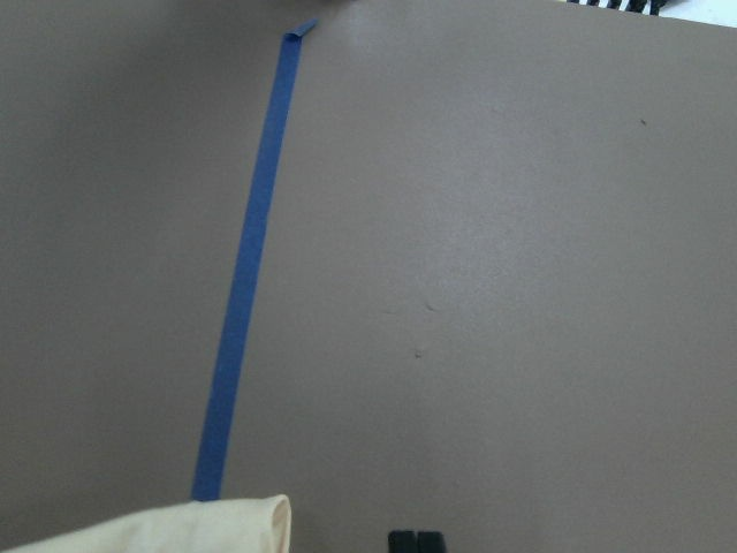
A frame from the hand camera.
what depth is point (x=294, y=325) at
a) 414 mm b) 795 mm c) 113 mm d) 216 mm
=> d) 216 mm
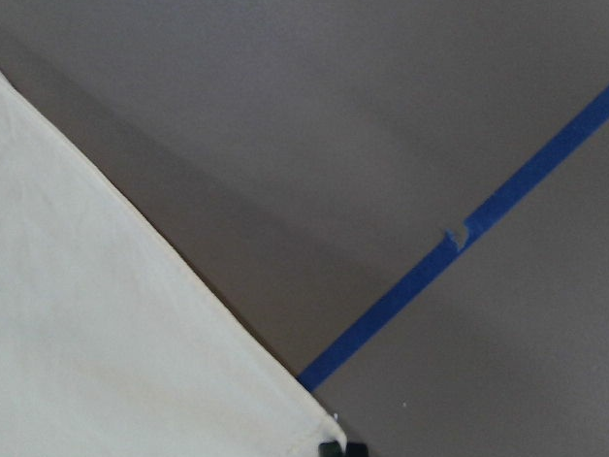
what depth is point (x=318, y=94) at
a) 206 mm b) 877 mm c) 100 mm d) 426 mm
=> a) 206 mm
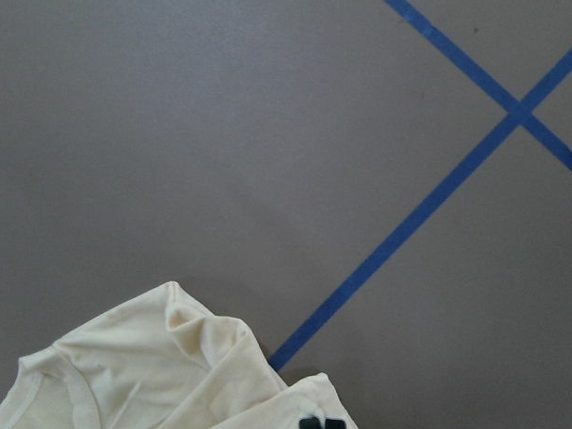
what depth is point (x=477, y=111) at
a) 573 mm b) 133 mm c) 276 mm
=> c) 276 mm
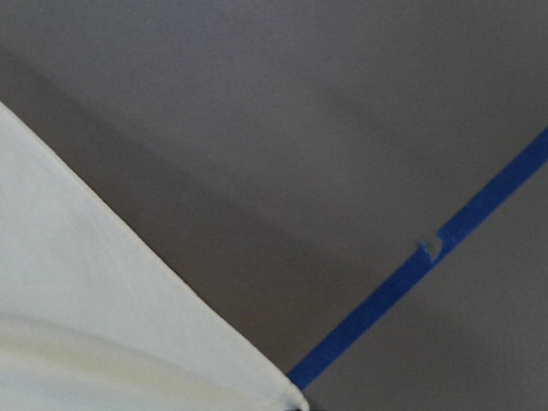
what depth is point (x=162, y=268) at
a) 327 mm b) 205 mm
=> b) 205 mm
